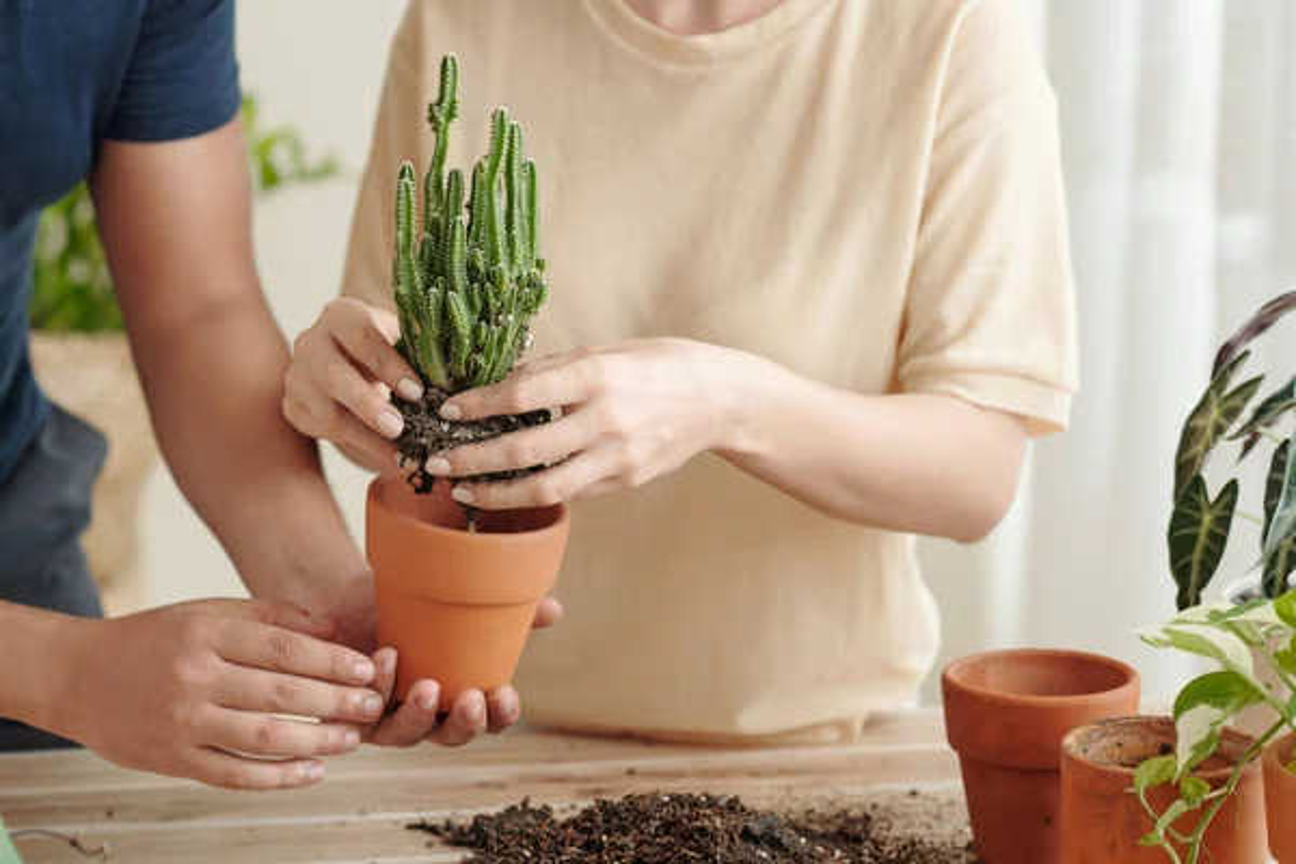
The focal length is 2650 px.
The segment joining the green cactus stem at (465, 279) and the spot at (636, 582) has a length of 0.4 m.
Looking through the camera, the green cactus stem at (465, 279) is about 1.4 m away.
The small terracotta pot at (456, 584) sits 1.4 m from the camera.
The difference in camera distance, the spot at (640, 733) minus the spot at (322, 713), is 0.3 m.
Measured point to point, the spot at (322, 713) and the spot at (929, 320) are 0.5 m apart.
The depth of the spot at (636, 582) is 1.8 m.
